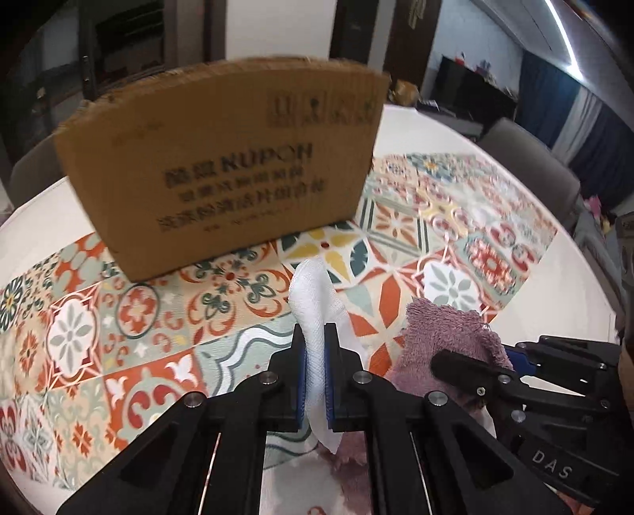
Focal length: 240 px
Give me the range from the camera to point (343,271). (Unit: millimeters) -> 214 mm
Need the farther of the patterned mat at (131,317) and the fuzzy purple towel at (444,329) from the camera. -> the patterned mat
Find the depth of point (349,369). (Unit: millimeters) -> 86 mm
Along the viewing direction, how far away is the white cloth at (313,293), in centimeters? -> 11.9 cm
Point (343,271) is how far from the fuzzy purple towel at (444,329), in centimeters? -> 10.7 cm
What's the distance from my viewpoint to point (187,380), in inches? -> 5.7 in
